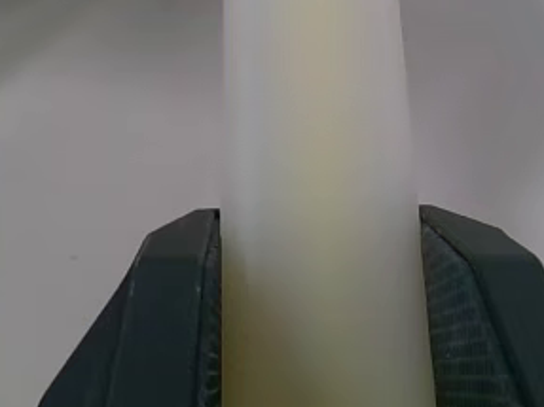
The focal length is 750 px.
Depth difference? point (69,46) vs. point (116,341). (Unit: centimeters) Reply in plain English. Point (69,46) is farther by 13.3 centimetres.
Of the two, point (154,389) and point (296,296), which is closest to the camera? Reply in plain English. Point (154,389) is closer to the camera.
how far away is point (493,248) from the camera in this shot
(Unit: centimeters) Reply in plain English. Maybe 7.8 centimetres.
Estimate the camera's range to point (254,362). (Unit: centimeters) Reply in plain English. It's about 8.3 centimetres away.
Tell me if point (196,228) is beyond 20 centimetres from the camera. No.
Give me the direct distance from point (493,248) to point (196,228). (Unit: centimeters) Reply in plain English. Looks like 3.2 centimetres.
